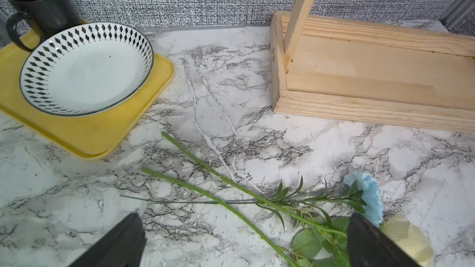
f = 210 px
For someone behind the camera facing the same way, is the blue bloom on their left-hand side?
no
From the point of view of a person staring straight into this camera, is the blue bloom toward their right or left?
left
